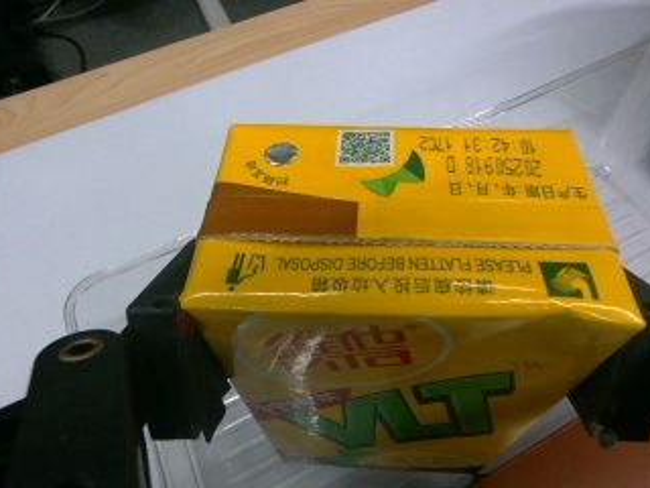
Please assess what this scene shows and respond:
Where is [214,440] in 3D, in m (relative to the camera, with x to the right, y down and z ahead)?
(-0.046, 0.082, 0.186)

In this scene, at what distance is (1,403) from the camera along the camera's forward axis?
0.676 feet

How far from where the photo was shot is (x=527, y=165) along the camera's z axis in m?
0.08

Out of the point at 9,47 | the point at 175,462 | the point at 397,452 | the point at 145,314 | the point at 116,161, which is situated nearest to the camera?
the point at 145,314

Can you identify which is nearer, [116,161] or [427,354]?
[427,354]

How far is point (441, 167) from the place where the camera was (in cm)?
8.0

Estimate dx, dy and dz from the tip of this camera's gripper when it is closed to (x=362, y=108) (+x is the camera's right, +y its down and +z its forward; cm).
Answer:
(1.0, -9.0, 17.6)

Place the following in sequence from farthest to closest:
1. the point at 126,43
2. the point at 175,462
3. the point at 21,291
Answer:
the point at 126,43, the point at 21,291, the point at 175,462

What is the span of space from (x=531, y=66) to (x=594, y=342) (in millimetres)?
284

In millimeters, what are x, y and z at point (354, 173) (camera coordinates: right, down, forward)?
(5, -13, 80)

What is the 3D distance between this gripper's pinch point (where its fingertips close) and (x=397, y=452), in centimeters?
5.6

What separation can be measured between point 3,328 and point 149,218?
0.291ft

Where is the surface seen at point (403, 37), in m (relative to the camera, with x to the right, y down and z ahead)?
(0.058, -0.153, 0.324)

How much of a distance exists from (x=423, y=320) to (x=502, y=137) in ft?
0.14

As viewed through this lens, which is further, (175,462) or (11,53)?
(11,53)

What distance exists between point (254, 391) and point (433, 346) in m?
0.04

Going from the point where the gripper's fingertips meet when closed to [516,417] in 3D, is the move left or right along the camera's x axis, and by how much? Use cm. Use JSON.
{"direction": "right", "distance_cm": 2.6}

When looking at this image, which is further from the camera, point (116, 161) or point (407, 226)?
point (116, 161)

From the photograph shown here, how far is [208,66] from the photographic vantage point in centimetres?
35.9

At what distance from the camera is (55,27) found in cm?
155.0

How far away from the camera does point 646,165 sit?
24.1 cm

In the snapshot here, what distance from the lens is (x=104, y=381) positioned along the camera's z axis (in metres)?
0.06

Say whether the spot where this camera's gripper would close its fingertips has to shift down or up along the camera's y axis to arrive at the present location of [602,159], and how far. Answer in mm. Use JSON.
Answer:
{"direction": "up", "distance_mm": 51}

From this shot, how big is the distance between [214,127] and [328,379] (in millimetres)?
242

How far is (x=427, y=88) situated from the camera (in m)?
0.29

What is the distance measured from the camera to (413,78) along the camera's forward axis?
0.30 m

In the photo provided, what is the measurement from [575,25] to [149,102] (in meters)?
0.31
